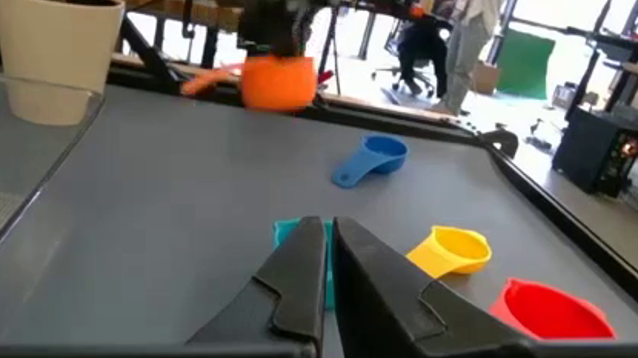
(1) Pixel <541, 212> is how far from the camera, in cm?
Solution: 64.3 centimetres.
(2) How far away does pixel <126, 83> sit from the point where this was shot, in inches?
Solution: 28.8 inches.
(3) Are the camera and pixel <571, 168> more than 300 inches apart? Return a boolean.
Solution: False
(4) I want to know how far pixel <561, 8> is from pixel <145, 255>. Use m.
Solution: 5.043 metres.
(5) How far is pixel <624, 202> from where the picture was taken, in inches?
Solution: 146.3 inches.
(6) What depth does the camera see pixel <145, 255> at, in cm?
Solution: 37.1 centimetres.
